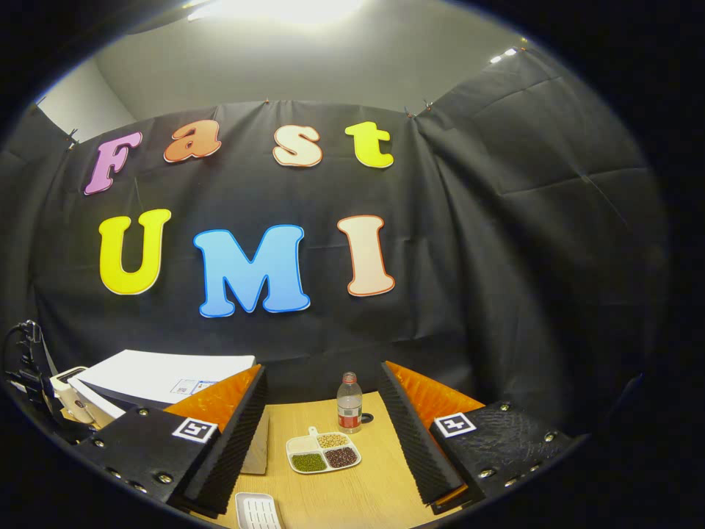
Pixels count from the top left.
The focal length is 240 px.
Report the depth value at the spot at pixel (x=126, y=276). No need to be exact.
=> 49 centimetres
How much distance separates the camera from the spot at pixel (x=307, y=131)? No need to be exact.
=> 79 centimetres
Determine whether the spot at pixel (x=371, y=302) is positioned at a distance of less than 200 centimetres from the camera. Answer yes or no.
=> yes
